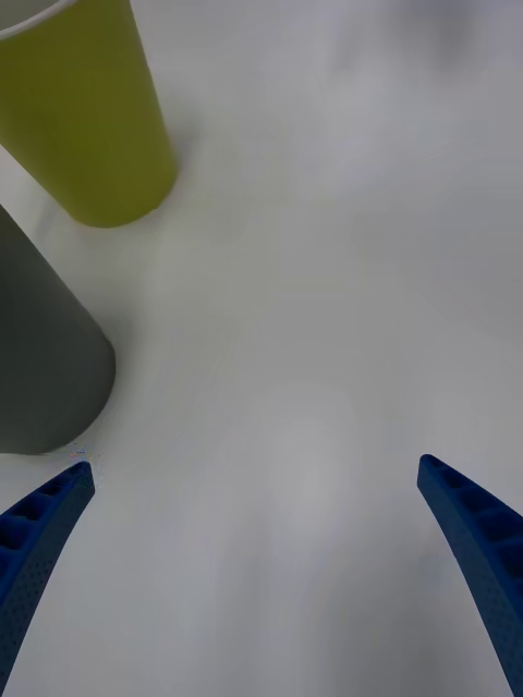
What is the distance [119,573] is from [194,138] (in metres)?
0.51

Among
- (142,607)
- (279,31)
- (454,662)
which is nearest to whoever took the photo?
(454,662)

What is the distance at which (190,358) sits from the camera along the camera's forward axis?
17.08 inches

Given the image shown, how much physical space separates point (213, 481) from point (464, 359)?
10.02 inches

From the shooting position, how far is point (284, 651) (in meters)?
0.32

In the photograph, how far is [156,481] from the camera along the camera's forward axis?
38.9cm

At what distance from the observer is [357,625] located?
323mm

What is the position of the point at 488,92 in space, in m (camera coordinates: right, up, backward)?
(0.279, 0.316, -0.518)

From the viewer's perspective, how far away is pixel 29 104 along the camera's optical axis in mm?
358

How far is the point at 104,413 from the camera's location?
42.4 cm

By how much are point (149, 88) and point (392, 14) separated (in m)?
0.40

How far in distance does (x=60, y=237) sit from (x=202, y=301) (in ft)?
0.71

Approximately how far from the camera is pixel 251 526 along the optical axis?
363 mm

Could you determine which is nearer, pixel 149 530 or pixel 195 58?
pixel 149 530

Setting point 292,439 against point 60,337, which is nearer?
point 60,337

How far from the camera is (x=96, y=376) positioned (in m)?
0.40

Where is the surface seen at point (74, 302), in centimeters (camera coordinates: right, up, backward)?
(-16.6, 4.3, -38.2)

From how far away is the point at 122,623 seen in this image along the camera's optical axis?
34.7 cm

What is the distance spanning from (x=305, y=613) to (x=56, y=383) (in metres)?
0.27

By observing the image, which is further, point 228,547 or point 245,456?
point 245,456

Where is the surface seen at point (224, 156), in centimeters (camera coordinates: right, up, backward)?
(-4.4, 24.6, -54.0)

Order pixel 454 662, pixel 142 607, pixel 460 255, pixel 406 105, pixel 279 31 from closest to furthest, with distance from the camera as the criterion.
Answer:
pixel 454 662 → pixel 142 607 → pixel 460 255 → pixel 406 105 → pixel 279 31

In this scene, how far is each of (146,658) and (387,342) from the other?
33.7cm
